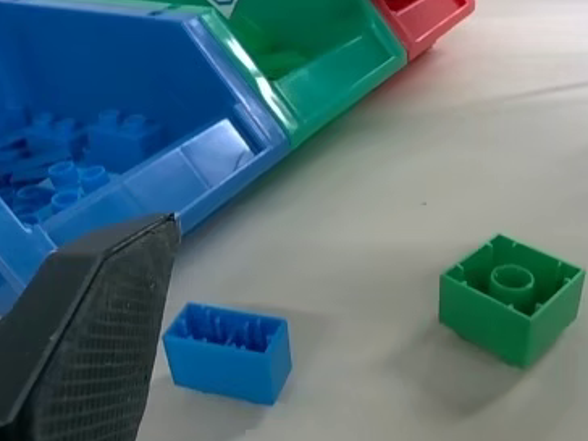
1. Between the spot at pixel <133, 406> and the spot at pixel <406, 128>, what's closest to the camera?
the spot at pixel <133, 406>
2. From where this photo was taken, how far away is the spot at pixel <314, 369>? In metres, please.
about 0.196 metres
3. What depth does the camera see the spot at pixel <328, 125> at? In metres, please.
about 0.343 metres
4. Of the two, the spot at pixel <335, 159> and the spot at pixel <386, 427>, which is closest to the camera?
the spot at pixel <386, 427>
5. Camera-to-spot at pixel <386, 131> range? In metres, please.
about 0.331 metres
